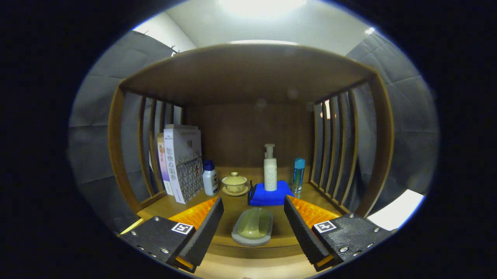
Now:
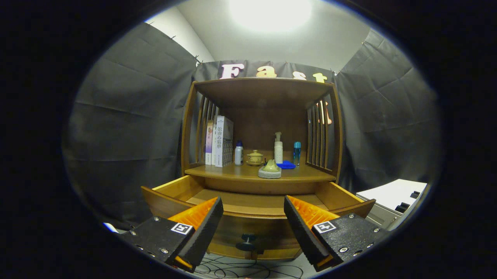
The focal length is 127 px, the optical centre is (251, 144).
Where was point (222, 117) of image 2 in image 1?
[170, 132]
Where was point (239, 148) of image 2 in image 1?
[208, 173]
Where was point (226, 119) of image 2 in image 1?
[179, 133]
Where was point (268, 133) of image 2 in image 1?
[254, 144]
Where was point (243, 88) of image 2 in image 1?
[199, 75]
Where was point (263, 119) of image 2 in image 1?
[247, 123]
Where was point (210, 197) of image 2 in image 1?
hidden
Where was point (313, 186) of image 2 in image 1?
hidden
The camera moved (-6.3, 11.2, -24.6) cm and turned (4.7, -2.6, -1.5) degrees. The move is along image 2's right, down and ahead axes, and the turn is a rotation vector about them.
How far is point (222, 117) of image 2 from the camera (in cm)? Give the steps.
Same point in image 1: (170, 132)
Lens distortion: too large to triangulate
Depth ≈ 53.3 cm
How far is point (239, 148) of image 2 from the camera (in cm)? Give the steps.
Same point in image 1: (208, 173)
Lens distortion: too large to triangulate
Depth ≈ 60.0 cm
